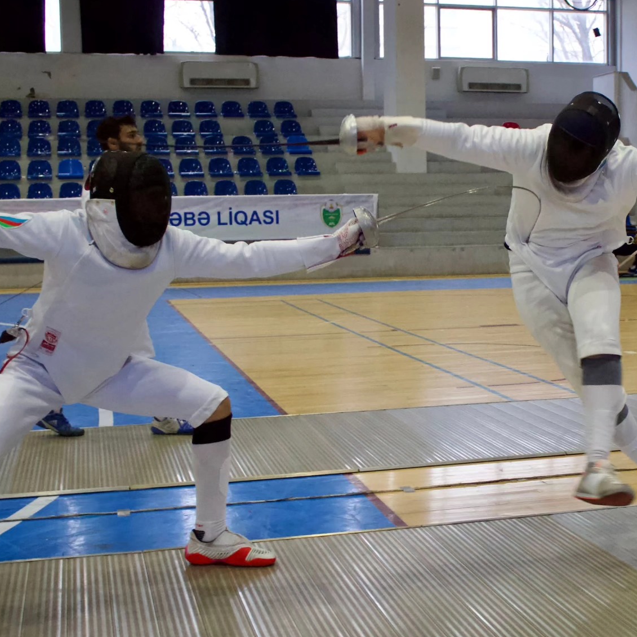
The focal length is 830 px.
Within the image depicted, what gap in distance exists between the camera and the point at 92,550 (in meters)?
2.43

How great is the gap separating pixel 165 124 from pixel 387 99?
3.60 metres

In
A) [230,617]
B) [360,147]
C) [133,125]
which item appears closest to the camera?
[230,617]

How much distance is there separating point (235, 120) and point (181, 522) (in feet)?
38.9

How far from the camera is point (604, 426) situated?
2.25 m

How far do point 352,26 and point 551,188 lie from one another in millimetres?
13778

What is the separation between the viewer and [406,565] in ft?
7.48

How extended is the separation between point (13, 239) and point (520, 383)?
10.6 feet

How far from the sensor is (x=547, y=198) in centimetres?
245

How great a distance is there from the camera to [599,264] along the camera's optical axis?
2450mm

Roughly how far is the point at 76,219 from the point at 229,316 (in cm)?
546

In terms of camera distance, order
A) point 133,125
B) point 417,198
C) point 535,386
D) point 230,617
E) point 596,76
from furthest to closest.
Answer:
point 596,76, point 417,198, point 535,386, point 133,125, point 230,617

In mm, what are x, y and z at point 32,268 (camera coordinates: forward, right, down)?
(10436, -3605, -631)

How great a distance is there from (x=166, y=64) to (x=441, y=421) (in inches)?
477

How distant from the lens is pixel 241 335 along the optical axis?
6411 mm

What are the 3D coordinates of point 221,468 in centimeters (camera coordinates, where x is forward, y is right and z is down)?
(230, -27, 42)

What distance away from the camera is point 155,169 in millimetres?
2129

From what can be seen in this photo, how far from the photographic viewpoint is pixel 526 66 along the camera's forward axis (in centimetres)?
1604

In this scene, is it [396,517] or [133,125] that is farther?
[133,125]

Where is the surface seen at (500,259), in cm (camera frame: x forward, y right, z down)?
(1184, 260, -84)

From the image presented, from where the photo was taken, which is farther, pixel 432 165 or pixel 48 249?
pixel 432 165

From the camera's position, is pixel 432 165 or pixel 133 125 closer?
pixel 133 125

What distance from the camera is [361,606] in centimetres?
205
